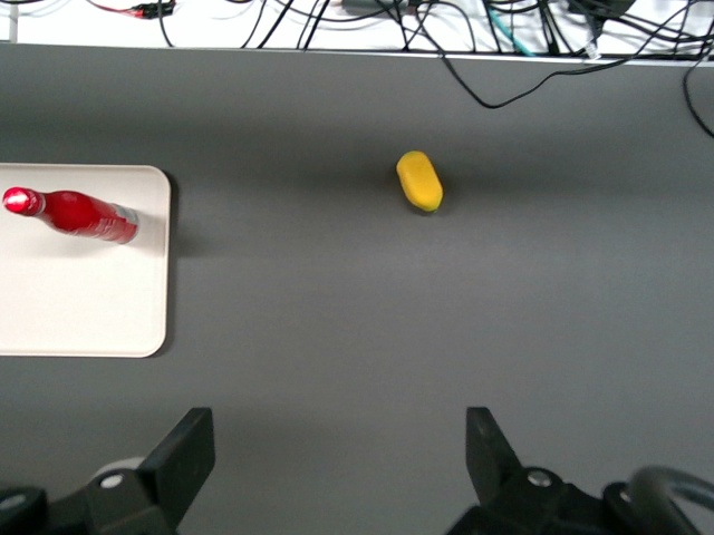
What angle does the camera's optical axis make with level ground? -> around 87 degrees
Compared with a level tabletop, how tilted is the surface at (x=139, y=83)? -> around 0 degrees
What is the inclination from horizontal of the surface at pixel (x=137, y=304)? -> around 0 degrees
